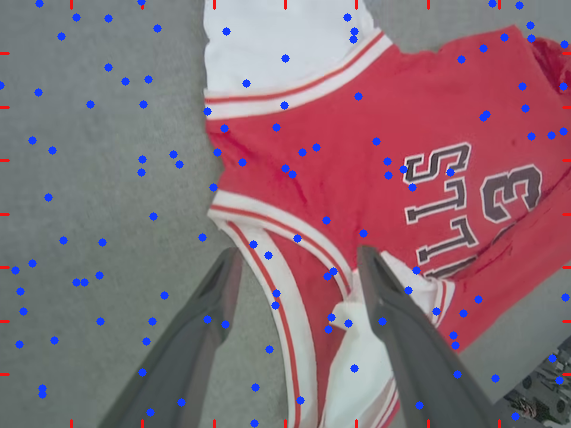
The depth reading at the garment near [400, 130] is 215 millimetres.
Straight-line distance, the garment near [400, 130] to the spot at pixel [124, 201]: 195 millimetres.
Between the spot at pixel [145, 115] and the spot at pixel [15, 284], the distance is 122 millimetres.
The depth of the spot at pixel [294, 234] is 190 millimetres.
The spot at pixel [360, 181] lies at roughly 203 millimetres from the camera.
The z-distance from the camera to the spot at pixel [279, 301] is 186 millimetres.
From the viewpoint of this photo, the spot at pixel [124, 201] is 180 millimetres away.
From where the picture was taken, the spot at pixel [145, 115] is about 191 millimetres away.
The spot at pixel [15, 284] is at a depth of 167 millimetres.
